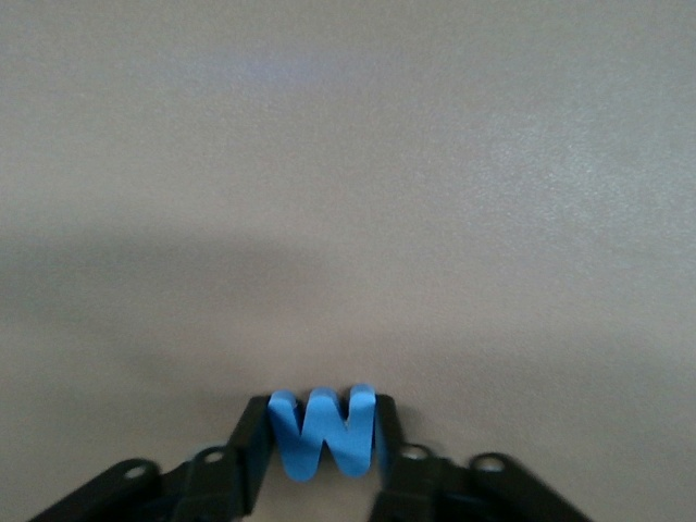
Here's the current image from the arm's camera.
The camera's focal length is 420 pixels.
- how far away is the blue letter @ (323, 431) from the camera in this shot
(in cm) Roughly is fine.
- About 15 centimetres
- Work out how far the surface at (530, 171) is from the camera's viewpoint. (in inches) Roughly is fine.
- About 6 inches
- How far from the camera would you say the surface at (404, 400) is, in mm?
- About 156 millimetres
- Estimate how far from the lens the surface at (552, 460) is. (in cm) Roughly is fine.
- About 16 centimetres
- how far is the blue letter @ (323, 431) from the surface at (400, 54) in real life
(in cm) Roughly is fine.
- About 13 centimetres
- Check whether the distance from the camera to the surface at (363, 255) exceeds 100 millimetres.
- Yes
